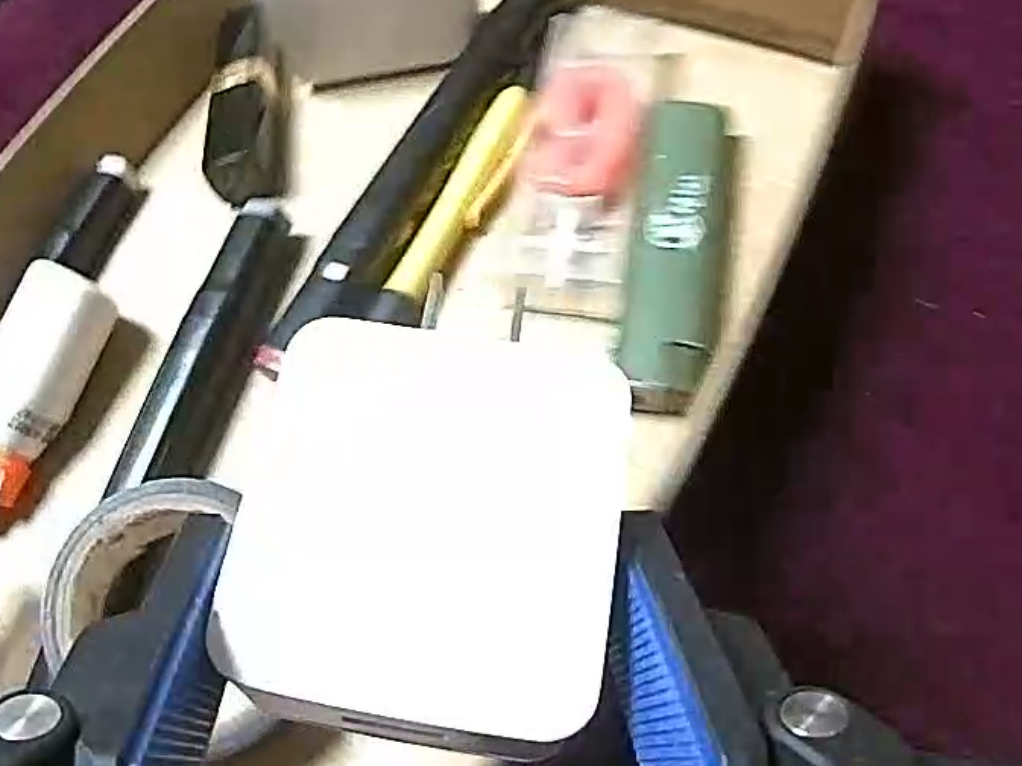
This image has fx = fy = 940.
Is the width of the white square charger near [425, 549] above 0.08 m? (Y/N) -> N
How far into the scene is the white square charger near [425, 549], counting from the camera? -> 10.4 cm
